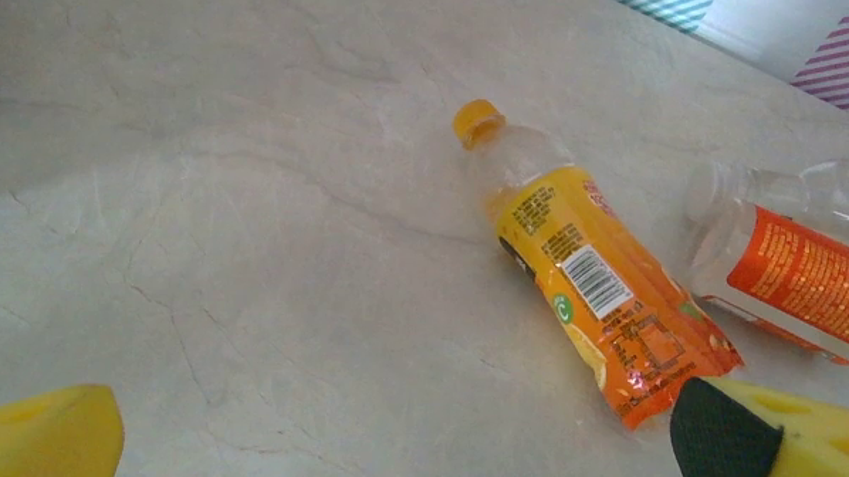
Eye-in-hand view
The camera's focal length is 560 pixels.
* **the orange label located at (794, 269) lateral side vs the fingertips:** Right.
* **the bottle located at (632, 322) depth along approach from the fingertips:** 133 mm.
